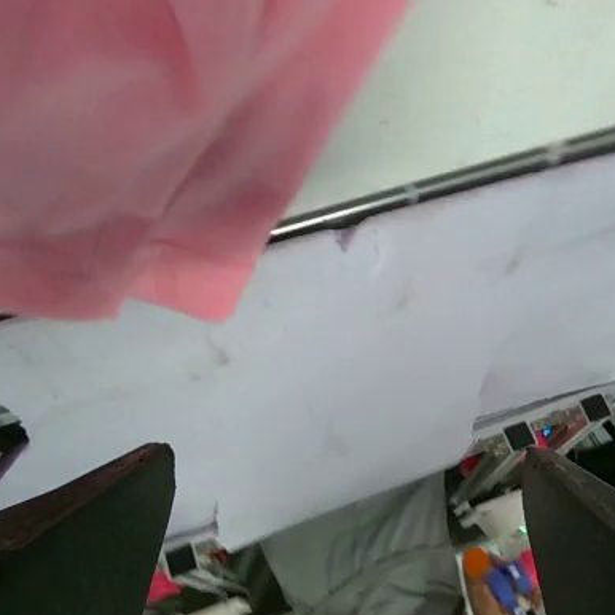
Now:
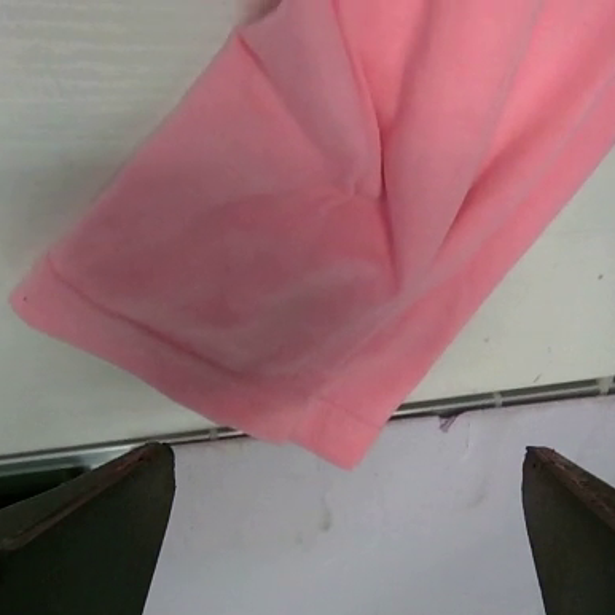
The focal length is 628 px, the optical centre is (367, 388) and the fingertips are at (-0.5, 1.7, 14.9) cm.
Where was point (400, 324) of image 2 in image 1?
[247, 126]
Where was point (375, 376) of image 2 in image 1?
[228, 202]
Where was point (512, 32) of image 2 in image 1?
out of view
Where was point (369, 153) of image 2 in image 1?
out of view
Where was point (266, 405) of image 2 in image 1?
[74, 273]
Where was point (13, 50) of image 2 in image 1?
out of view
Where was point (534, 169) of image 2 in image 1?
out of view
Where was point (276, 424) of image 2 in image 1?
[98, 295]
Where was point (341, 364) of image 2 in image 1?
[165, 200]
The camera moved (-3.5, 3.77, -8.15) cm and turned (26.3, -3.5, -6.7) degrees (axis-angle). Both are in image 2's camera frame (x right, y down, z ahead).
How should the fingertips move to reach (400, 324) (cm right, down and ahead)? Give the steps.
Same point in image 1: (247, 126)
Lens distortion: small
Corrected for the turn = (247, 126) rotated by (-26.3, 3.5, 6.7) degrees = (307, 420)
Parallax in y = 420 - 324 = 96 px
Pixels from centre = 420 - 388 = 32 px
Depth = (focal length * move down - pixels from centre * move ahead) / parallax = (628 * 3.77 - 32 * (-8.15)) / 96 = (2367.56 - (-260.8)) / 96 = 2628.36 / 96 = 27.4 cm
Right of the camera = (x - centre x) * depth / focal length = (400 - 367) * 27.4 / 628 = 1.4 cm
Down from the camera = (y - centre y) * depth / focal length = (324 - 388) * 27.4 / 628 = -2.8 cm
From the fingertips = (right, down, depth) - fingertips = (1.4, -2.8, 27.4) - (-0.5, 1.7, 14.9) = (1.9, -4.5, 12.5) cm
Would closing now pinch that exact spot? no
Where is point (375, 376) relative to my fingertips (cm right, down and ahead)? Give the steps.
Same point in image 1: (228, 202)
Lens distortion: small
Corrected for the turn = (228, 202) rotated by (-26.3, 3.5, 6.7) degrees = (277, 484)
Parallax in y = 484 - 376 = 108 px
Pixels from centre = 484 - 388 = 96 px
Depth = (focal length * move down - pixels from centre * move ahead) / parallax = (628 * 3.77 - 96 * (-8.15)) / 108 = (2367.56 - (-782.4)) / 108 = 3149.96 / 108 = 29.2 cm
Right of the camera = (x - centre x) * depth / focal length = (375 - 367) * 29.2 / 628 = 0.4 cm
Down from the camera = (y - centre y) * depth / focal length = (376 - 388) * 29.2 / 628 = -0.6 cm
From the fingertips = (right, down, depth) - fingertips = (0.4, -0.6, 29.2) - (-0.5, 1.7, 14.9) = (0.9, -2.3, 14.3) cm
Would closing now pinch that exact spot? no
